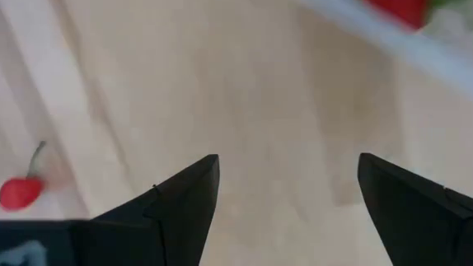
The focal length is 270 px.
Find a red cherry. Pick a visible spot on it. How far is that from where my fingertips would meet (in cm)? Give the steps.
Where the fingertips would meet: pixel (288, 164), depth ≈ 10.9 cm
Red cherry: pixel (20, 191), depth ≈ 19.5 cm
Forward = object depth - fingertip depth = 19.5 - 10.9 = 8.6 cm
Right of the fingertips ≈ -18.8 cm
Down from the fingertips ≈ 3.5 cm
Distance = √(forward² + right² + down²) = √(8.6² + (-18.8)² + 3.5²) = 21.0 cm
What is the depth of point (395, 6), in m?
0.117
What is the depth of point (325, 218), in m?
0.180
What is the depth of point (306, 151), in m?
0.170
